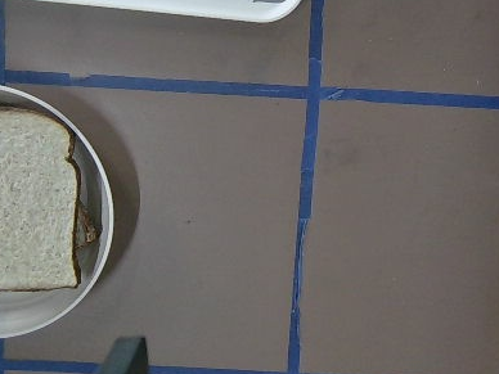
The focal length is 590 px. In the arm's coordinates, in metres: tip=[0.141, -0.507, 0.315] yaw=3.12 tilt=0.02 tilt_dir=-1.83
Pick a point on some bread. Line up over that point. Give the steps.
Bread: at (0, 190)
Going straight down, the gripper lands at: (295, 177)
Error right in the picture ≈ -0.217 m
Error up in the picture ≈ -0.001 m
Picture right, in the arm's axes = (cos(yaw), sin(yaw)) = (cos(3.12), sin(3.12)) = (-1.000, 0.022)
Picture up, in the arm's axes = (-sin(yaw), cos(yaw)) = (-0.022, -1.000)
Move = error right × picture right + error up × picture up = -0.217 × (-1.000, 0.022) + (-0.001) × (-0.022, -1.000) = (0.217, -0.004) m
Target = tip + move = (0.141, -0.507) + (0.217, -0.004) = (0.358, -0.511) m
Distance to move = √(0.217² + (-0.004)²) = 0.217 m
Lined up to begin with (within 0.02 m)? 0.217 ≥ 0.02, so no
